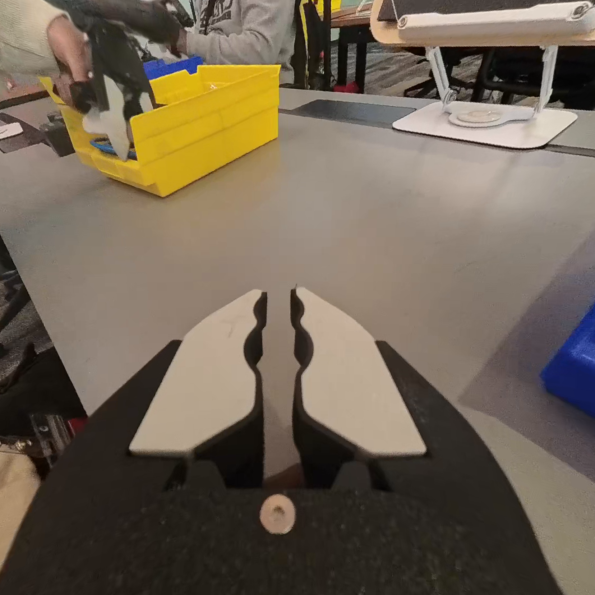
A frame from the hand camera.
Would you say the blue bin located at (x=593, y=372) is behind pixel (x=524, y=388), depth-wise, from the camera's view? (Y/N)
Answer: N.
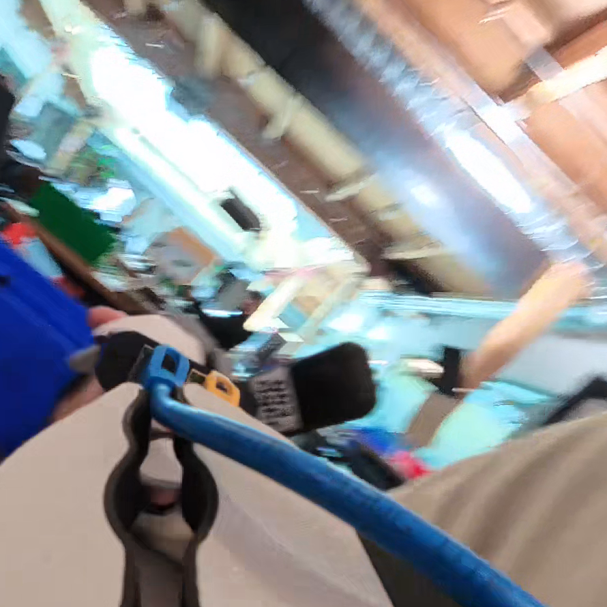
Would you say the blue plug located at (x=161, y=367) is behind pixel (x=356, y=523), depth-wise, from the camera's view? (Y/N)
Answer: Y.
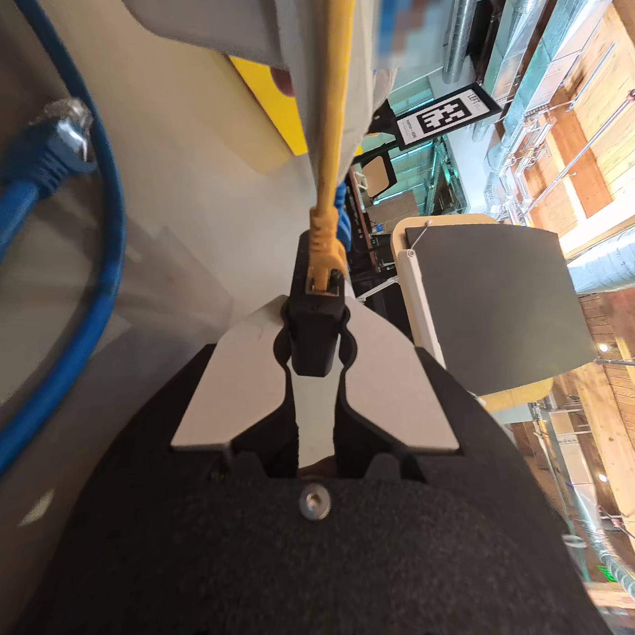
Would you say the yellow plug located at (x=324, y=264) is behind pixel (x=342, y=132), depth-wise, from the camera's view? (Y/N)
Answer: Y.
